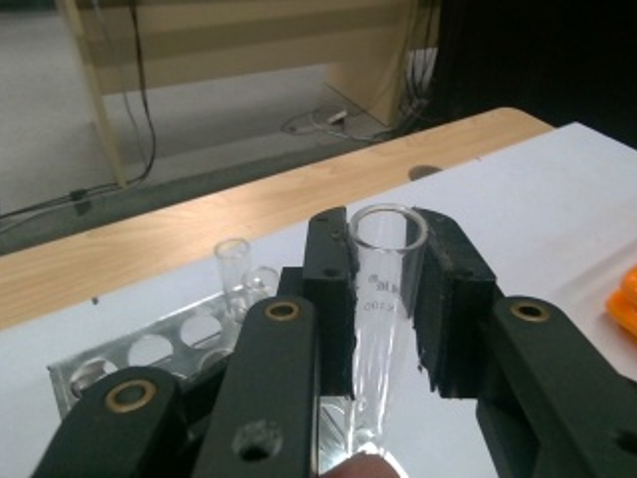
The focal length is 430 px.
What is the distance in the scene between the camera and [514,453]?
6.9 cm

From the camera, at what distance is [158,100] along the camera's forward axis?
2.106 metres

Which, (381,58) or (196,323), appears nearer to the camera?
(196,323)

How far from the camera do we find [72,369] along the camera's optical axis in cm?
18.6

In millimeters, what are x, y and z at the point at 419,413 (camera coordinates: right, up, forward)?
(60, -103, 253)

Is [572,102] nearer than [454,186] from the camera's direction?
No

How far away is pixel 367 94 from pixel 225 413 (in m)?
2.100

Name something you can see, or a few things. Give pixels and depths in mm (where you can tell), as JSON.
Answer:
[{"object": "clear glass test tube", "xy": [375, 299]}, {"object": "metal rack", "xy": [160, 349], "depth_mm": 194}]

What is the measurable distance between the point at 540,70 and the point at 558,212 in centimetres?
104.2

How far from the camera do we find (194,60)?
55.63 inches

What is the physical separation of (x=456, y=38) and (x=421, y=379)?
1318 mm

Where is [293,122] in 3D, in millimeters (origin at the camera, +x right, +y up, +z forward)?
(-113, 538, 2002)

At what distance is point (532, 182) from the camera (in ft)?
1.465

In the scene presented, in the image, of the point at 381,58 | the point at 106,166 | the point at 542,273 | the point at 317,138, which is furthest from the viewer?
the point at 317,138

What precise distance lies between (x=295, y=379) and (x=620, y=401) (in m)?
0.042

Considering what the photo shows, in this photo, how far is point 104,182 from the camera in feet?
5.186

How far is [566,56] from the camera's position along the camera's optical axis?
3.781 feet

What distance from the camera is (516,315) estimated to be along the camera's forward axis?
0.073 metres
